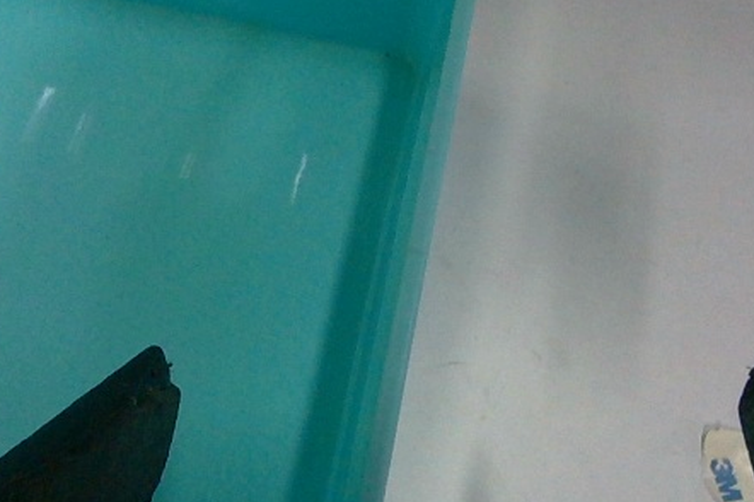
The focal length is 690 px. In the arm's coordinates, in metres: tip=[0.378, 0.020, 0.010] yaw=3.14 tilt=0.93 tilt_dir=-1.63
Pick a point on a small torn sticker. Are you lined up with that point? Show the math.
Small torn sticker: pixel (727, 465)
Where the gripper would land, going straight down: (403, 441)
Error right in the picture ≈ 0.099 m
Error up in the picture ≈ -0.005 m
Picture right, in the arm's axes = (cos(yaw), sin(yaw)) = (cos(3.14), sin(3.14)) = (-1.000, 0.002)
Picture up, in the arm's axes = (-sin(yaw), cos(yaw)) = (-0.002, -1.000)
Move = error right × picture right + error up × picture up = 0.099 × (-1.000, 0.002) + (-0.005) × (-0.002, -1.000) = (-0.099, 0.005) m
Goal = tip + move = (0.378, 0.020) + (-0.099, 0.005) = (0.279, 0.025) m
Distance to move = √((-0.099)² + 0.005²) = 0.099 m
Lined up (within 0.02 m)? 0.099 ≥ 0.02, so no
